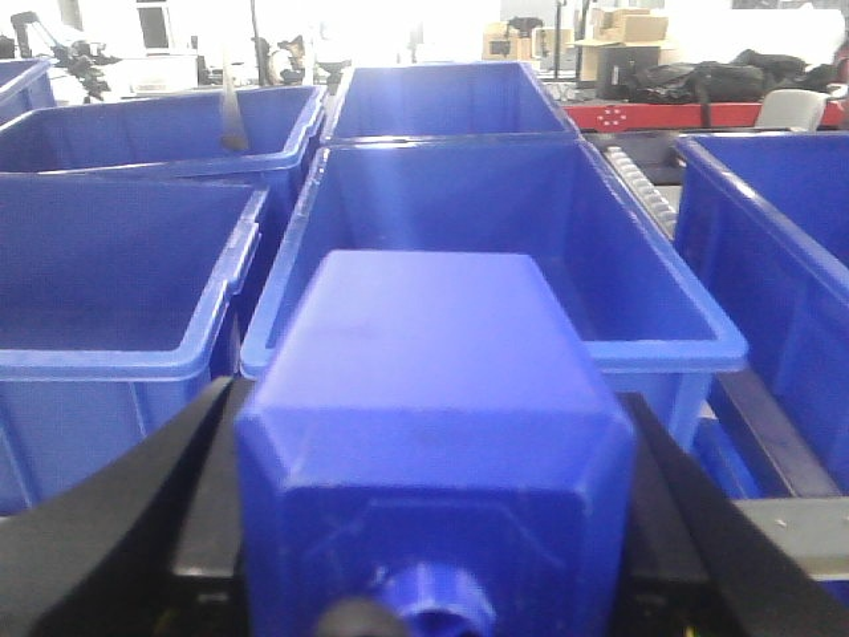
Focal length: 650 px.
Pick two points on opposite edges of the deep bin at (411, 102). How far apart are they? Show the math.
True span ≈ 33.3 cm
Endpoints: (335, 105), (552, 99)
Span in pixels = √((552 - 335)² + (105 - 99)²) = 217 px
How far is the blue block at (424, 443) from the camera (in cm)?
7.3
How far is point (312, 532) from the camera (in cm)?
6.8
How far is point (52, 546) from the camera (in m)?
0.07
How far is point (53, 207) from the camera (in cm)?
74.1
